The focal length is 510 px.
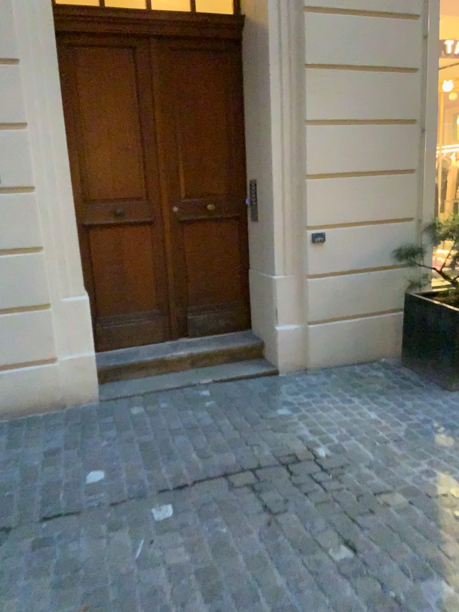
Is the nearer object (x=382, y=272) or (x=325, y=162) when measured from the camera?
(x=325, y=162)

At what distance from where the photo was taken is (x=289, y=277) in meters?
3.91

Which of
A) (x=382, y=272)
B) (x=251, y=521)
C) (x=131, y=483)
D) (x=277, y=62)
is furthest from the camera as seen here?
(x=382, y=272)

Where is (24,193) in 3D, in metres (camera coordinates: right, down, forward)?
(-1.28, -0.66, 3.20)

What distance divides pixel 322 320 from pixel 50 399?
2104 millimetres

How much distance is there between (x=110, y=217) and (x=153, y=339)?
1.04 metres

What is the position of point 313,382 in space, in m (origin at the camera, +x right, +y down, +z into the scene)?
(0.64, 0.63, 3.85)

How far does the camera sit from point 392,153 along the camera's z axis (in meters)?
3.99

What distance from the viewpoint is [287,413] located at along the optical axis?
11.0 ft

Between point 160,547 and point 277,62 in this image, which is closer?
point 160,547

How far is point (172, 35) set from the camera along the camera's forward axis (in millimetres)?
3844

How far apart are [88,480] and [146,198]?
2220 mm

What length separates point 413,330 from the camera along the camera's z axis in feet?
13.1

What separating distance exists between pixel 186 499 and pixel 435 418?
173cm

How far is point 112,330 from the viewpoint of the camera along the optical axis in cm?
409

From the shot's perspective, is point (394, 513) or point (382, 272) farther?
point (382, 272)

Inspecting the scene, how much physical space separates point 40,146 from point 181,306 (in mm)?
1675

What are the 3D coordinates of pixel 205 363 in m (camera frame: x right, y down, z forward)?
(-0.18, 0.52, 4.12)

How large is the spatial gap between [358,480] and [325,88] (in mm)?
2697

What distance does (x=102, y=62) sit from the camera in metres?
3.74

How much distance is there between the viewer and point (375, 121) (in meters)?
3.89

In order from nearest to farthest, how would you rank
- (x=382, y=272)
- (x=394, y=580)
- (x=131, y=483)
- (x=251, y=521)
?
(x=394, y=580), (x=251, y=521), (x=131, y=483), (x=382, y=272)

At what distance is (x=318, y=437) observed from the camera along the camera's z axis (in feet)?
9.88
